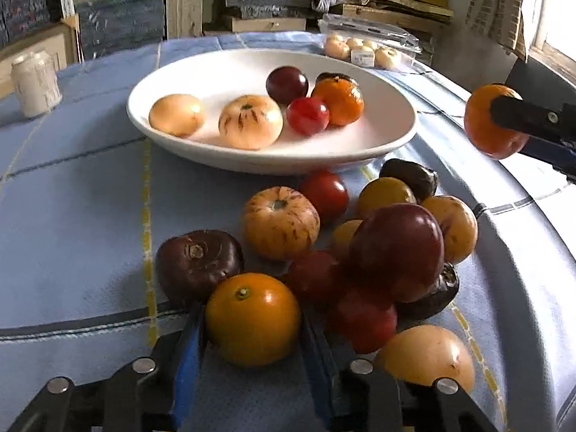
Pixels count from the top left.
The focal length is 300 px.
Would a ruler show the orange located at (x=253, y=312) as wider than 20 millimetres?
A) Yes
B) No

A

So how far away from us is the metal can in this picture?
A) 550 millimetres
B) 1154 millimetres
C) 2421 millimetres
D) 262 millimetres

D

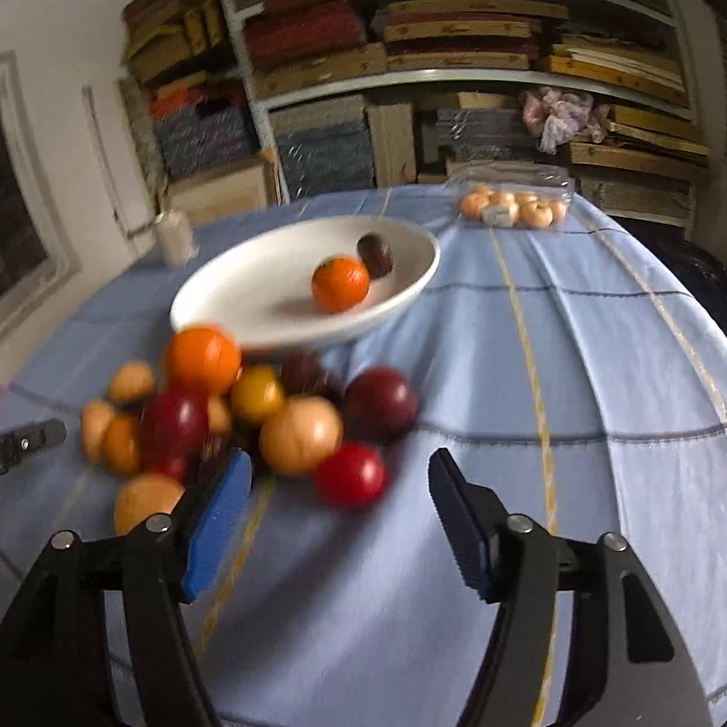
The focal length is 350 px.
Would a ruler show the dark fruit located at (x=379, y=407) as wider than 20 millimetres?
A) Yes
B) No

A

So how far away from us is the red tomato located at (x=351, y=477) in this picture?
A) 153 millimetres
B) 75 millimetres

A

